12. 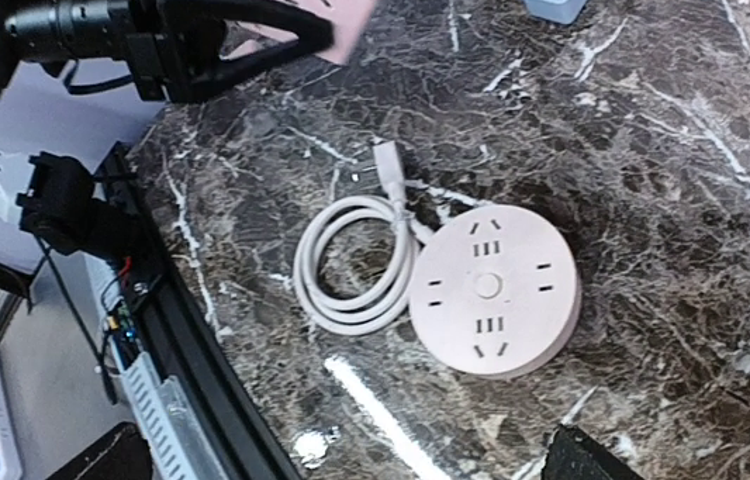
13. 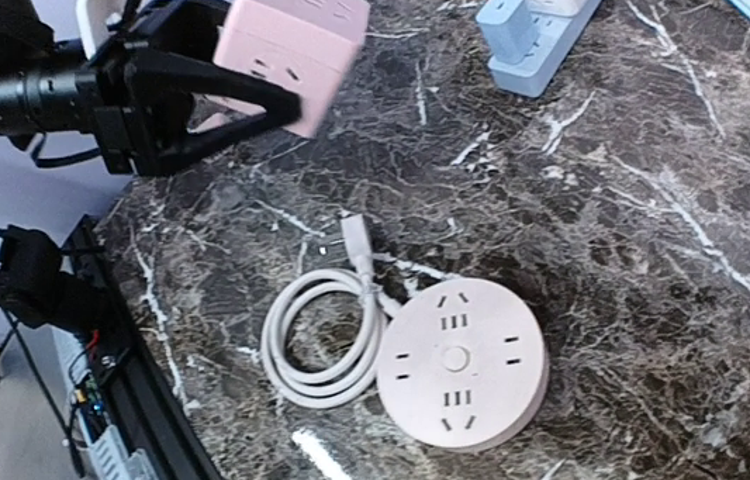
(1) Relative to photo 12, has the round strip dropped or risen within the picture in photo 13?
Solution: dropped
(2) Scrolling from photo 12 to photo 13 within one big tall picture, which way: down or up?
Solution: up
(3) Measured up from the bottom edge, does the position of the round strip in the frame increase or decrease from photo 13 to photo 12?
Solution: increase
